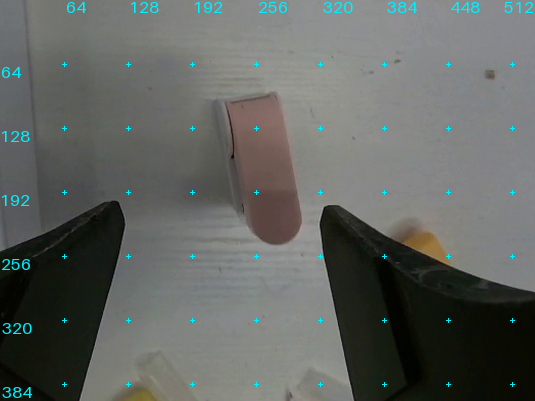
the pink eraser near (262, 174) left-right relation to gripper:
right
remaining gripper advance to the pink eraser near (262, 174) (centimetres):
2.3
